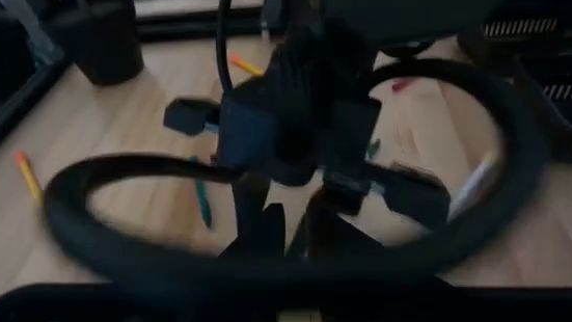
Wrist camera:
point (224, 157) distance to camera - 0.153m
extra camera distance point (180, 22) compared to point (213, 66) - 0.075m
less depth (point (278, 2) vs point (114, 103)) - point (114, 103)
